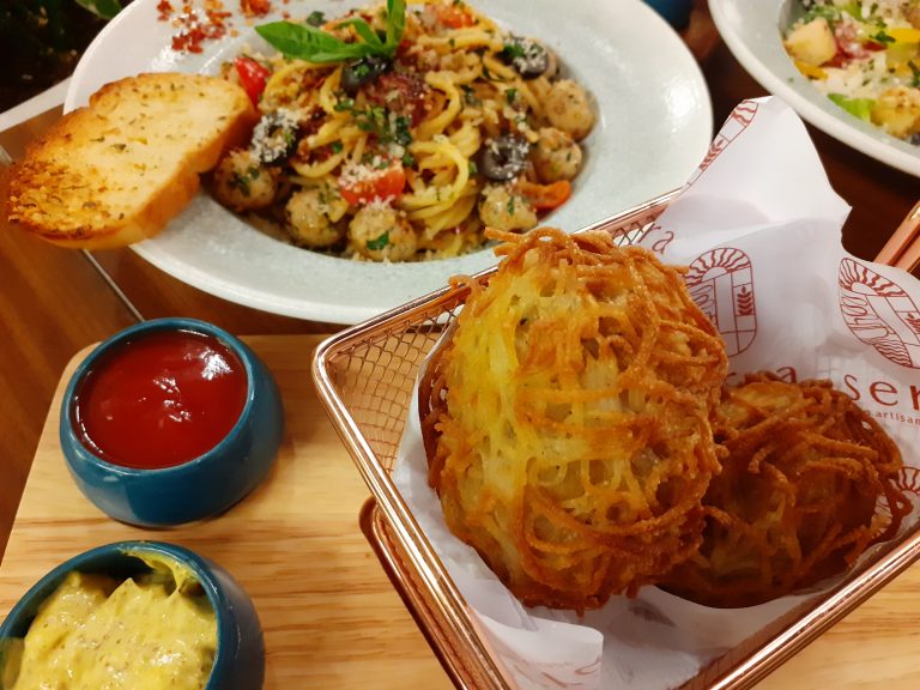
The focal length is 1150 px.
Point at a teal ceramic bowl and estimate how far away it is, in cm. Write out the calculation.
Location: (192, 474)
Edge pixels: (72, 474), (283, 412)
Size in pixels = √((283 − 72)² + (474 − 412)²) = 220 px
True size ≈ 6.3 cm
Distance = focal length × true size / size in pixels = 1150 × 6.3 / 220 = 32.9 cm
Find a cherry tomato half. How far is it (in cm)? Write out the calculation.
Location: (373, 183)
Edge pixels: (339, 191), (405, 177)
Size in pixels = √((405 − 339)² + (191 − 177)²) = 67 px
True size ≈ 2.6 cm
Distance = focal length × true size / size in pixels = 1150 × 2.6 / 67 = 44.6 cm
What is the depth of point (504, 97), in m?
0.477
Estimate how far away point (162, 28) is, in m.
0.476
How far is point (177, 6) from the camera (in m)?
0.483
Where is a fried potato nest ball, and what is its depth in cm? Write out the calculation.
Location: (574, 419)
Edge pixels: (570, 606), (577, 236)
Size in pixels = √((577 − 570)² + (606 − 236)²) = 370 px
True size ≈ 8.6 cm
Distance = focal length × true size / size in pixels = 1150 × 8.6 / 370 = 26.7 cm
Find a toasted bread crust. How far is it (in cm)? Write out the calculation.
Location: (127, 159)
Edge pixels: (12, 224), (244, 92)
Size in pixels = √((244 − 12)² + (224 − 92)²) = 267 px
True size ≈ 9.8 cm
Distance = focal length × true size / size in pixels = 1150 × 9.8 / 267 = 42.2 cm
